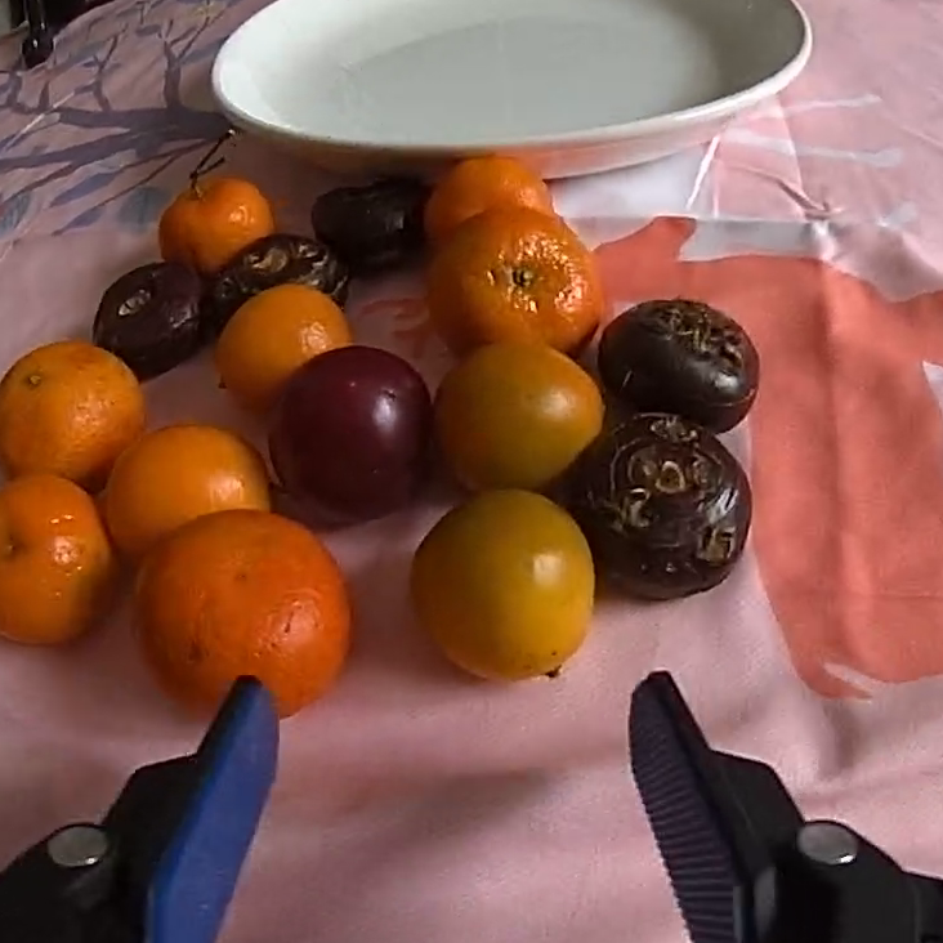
Placing a thin print of this photo face up on a lightbox and looking down, which side would the big orange at <241, 607> appear on: left or right?
a. left b. right

a. left

Counting items across the picture from one side, which side, right or left, should you count from for the yellow-green fruit at <503, 582> to be counted after the big orange at <241, 607>?
a. left b. right

a. left

